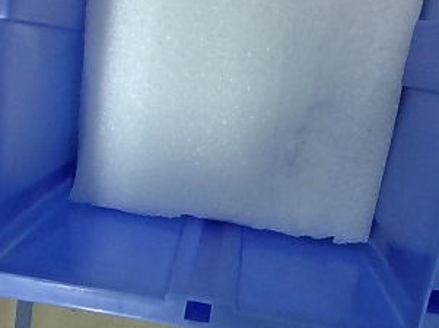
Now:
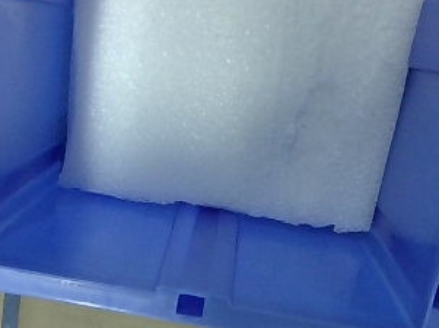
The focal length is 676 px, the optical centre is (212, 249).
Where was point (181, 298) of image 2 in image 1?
[189, 304]
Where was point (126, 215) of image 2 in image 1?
[134, 227]
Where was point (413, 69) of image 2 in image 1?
[406, 87]
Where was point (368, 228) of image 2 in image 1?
[366, 239]
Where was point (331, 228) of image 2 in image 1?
[331, 239]
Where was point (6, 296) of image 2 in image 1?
[19, 307]
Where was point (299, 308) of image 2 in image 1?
[300, 314]
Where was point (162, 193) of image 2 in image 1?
[169, 206]
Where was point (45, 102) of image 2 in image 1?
[58, 121]
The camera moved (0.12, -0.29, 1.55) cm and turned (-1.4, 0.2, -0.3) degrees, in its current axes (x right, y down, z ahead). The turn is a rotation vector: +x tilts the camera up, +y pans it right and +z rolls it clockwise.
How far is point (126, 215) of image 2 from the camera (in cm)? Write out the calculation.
Same point in image 1: (134, 227)
Lens distortion: small
Without the rotation = (134, 227) rotated by (1.4, -0.2, 0.3) degrees = (132, 210)
Shift in x = 132 - 126 = 6 px, too small to triangulate
Depth by eye ≈ 33.3 cm
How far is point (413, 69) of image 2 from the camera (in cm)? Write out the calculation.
Same point in image 1: (406, 87)
Lens distortion: small
Without the rotation = (406, 87) rotated by (1.4, -0.2, 0.3) degrees = (406, 71)
Shift in x = 406 - 413 = -7 px, too small to triangulate
Depth by eye ≈ 31.9 cm
